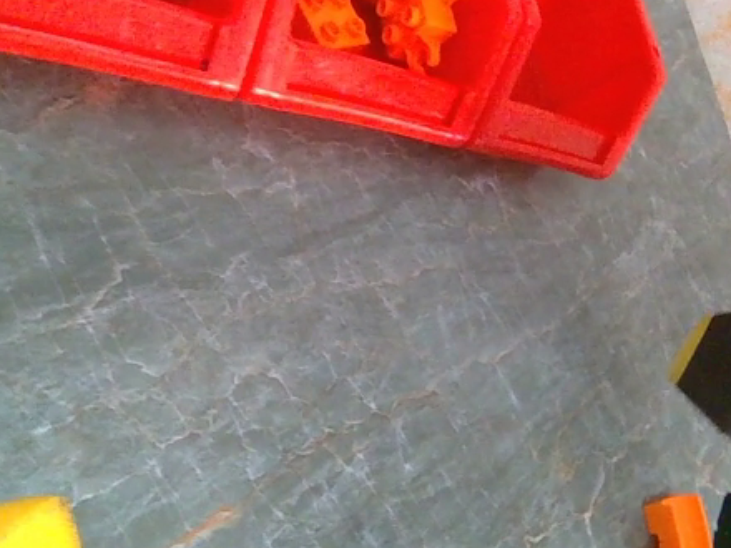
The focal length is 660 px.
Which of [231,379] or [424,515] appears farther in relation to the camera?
[424,515]

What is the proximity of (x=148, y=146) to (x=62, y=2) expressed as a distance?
6.3 cm

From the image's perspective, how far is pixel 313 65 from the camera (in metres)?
0.263

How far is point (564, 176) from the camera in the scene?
0.419 m

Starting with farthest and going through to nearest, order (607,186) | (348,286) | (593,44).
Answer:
(607,186), (593,44), (348,286)

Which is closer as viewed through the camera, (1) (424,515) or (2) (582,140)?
(1) (424,515)

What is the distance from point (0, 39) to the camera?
0.682 ft

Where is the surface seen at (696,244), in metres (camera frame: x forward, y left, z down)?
(0.497, -0.257, -0.022)

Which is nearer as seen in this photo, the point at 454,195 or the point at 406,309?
the point at 406,309

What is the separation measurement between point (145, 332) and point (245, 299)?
0.042m

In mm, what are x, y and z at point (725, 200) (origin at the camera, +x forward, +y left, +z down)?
(550, -309, -63)

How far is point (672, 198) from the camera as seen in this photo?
0.495 metres

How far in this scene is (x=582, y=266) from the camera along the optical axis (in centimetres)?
40.3

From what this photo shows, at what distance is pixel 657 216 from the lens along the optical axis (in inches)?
18.69

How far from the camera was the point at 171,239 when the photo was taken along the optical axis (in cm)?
25.5

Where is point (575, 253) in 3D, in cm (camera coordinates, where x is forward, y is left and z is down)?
(40.2, -13.1, -1.3)

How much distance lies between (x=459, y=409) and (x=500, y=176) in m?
0.145

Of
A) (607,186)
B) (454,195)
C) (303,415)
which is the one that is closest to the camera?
(303,415)

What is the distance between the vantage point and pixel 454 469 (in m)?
0.300

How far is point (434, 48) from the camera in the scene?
314 mm

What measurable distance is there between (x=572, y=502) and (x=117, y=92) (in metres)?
0.292

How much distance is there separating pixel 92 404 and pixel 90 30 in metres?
0.125

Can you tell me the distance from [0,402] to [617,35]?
1.193 feet
